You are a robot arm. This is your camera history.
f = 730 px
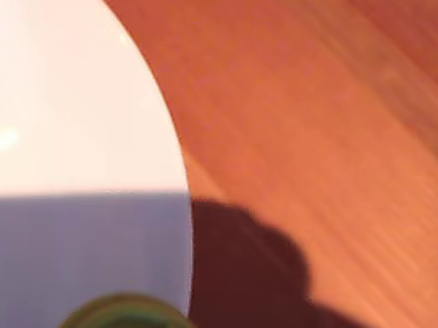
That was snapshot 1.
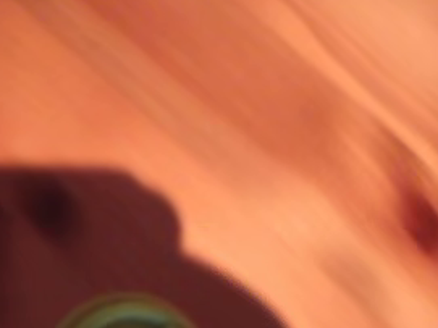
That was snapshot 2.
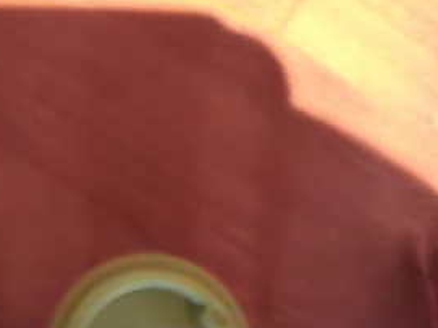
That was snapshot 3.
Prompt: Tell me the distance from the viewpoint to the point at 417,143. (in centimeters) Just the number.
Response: 14.6

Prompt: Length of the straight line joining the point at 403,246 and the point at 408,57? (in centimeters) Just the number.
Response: 3.6

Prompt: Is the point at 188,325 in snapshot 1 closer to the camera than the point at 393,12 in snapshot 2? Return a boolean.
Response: True

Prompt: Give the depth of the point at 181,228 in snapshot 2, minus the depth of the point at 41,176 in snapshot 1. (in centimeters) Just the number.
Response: 3.2

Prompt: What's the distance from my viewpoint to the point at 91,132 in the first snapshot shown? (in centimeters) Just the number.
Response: 17.4

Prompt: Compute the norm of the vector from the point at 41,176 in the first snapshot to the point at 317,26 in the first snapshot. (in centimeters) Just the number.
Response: 8.5

